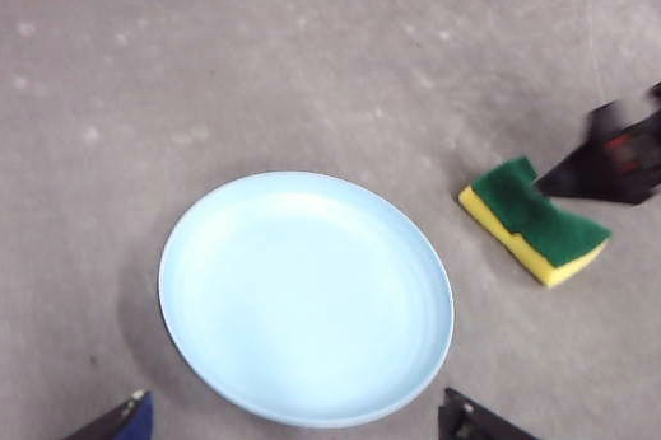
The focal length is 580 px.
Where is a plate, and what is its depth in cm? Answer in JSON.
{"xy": [306, 296], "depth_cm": 40.8}
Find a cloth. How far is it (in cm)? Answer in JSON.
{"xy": [534, 221], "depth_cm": 45.2}
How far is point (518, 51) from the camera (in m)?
0.638
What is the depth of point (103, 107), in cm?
48.5
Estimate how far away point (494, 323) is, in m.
0.432
